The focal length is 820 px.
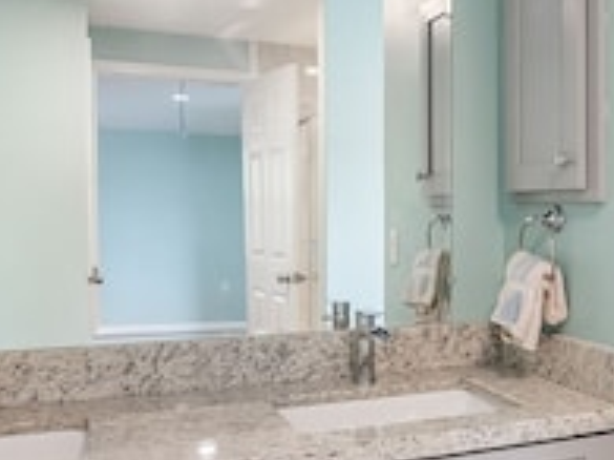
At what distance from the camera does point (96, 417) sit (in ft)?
5.57

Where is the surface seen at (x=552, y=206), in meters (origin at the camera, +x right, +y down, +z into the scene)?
(0.56, -0.05, 1.81)

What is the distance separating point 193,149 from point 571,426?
3.36 ft

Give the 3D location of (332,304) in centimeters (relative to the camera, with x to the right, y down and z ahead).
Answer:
(8, 17, 199)

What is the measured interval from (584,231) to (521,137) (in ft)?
1.02

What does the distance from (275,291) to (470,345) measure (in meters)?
0.49

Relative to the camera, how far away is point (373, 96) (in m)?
2.04

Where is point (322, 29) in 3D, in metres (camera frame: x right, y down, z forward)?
(0.05, -0.48, 2.01)

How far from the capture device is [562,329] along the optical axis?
1.78 metres

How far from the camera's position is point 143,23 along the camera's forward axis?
1.96m

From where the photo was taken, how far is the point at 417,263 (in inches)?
80.3

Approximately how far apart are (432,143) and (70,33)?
0.82 m

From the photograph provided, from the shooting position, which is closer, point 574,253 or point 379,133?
point 574,253

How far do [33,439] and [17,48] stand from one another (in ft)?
2.54

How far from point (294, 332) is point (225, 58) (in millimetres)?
641

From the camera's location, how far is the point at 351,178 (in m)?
2.04

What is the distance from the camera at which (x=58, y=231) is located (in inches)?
74.5

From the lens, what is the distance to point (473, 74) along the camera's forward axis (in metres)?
2.03

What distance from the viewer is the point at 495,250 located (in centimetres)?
205
